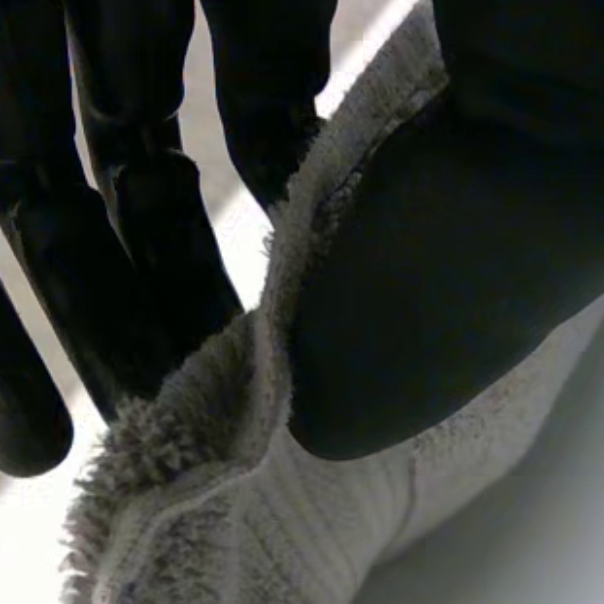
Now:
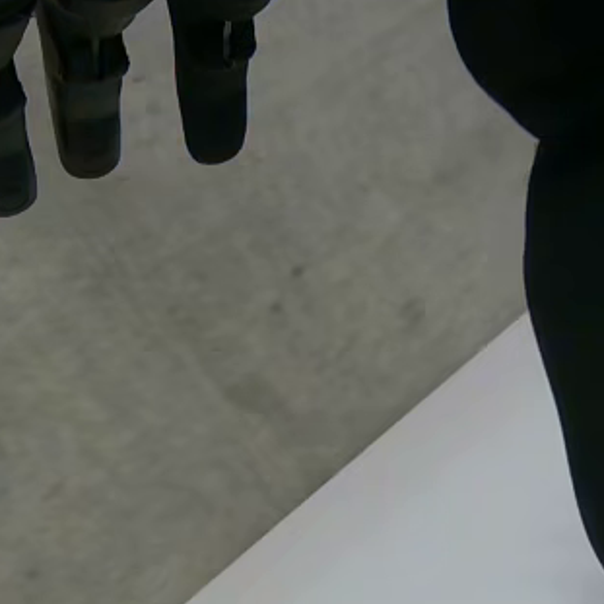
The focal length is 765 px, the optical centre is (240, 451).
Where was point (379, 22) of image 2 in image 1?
out of view
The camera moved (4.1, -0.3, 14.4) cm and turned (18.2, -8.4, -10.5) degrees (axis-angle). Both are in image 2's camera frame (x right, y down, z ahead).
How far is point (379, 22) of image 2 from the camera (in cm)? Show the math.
Same point in image 1: out of view, so can't triangulate
Depth by eye ≈ 73.0 cm
